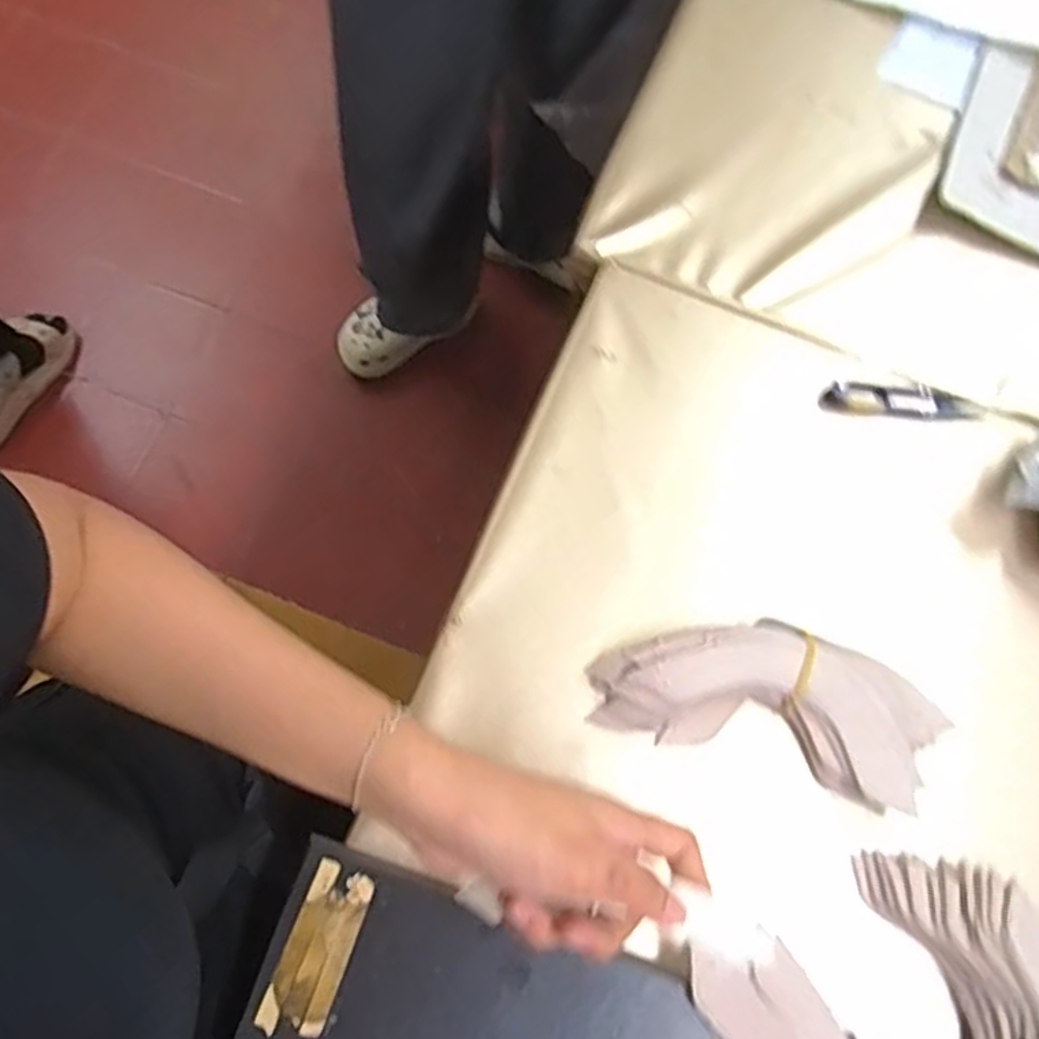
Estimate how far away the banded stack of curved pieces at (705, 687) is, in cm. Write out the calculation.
Opposite edges: (607, 650), (928, 747)
Real span parallel to the image plane: about 18.4 cm
Span in the image = sqrt((928 - 607)^2 + (747 - 650)^2) = 335 px
Focal length: about 810 px
Depth = focal length * real span / span in the image = 810 * 18.4 / 335 = 44.5 cm
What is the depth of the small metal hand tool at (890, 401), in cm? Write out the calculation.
Opposite edges: (820, 395), (983, 408)
Real span parallel to the image plane: about 10.4 cm
Span in the image = sqrt((983 - 820)^2 + (408 - 395)^2) = 164 px
Depth = focal length * real span / span in the image = 810 * 10.4 / 164 = 51.4 cm
